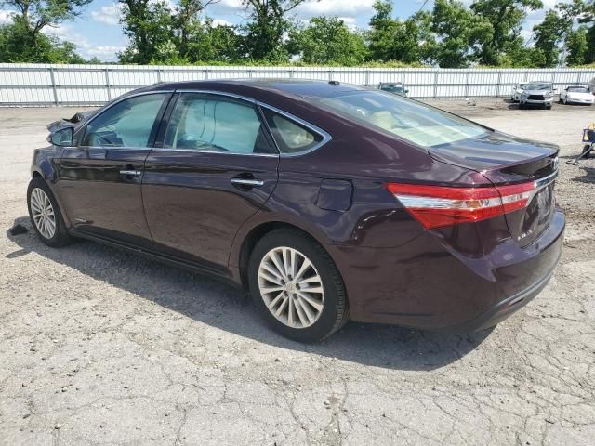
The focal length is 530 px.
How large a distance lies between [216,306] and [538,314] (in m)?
2.32

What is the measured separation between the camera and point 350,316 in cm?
313

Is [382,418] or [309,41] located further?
[309,41]

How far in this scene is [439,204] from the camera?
8.81 ft

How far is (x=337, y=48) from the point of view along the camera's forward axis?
46.3 meters

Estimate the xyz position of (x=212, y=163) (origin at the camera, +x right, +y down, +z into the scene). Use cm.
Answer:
(-57, -40, 356)

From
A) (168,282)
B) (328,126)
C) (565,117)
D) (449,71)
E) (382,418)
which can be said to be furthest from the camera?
(449,71)

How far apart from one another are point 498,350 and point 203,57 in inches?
1560

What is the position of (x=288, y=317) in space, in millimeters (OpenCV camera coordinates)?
(-56, 603, 3377)

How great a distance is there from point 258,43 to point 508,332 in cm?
4162

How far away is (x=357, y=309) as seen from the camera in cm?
307

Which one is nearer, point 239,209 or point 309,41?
point 239,209

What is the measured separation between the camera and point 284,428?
259 centimetres

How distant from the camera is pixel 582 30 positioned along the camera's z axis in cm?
5856

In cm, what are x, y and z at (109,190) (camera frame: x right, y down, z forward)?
(-155, -27, 434)

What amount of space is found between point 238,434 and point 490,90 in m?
41.1

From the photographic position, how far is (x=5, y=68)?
86.7 feet

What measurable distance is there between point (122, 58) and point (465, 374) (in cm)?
4271

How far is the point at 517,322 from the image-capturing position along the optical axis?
3602mm

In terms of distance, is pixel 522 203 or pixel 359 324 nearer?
pixel 522 203

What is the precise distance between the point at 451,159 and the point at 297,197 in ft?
2.93

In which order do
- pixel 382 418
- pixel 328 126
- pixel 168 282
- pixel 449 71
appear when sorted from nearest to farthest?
1. pixel 382 418
2. pixel 328 126
3. pixel 168 282
4. pixel 449 71

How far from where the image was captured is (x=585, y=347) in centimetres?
326
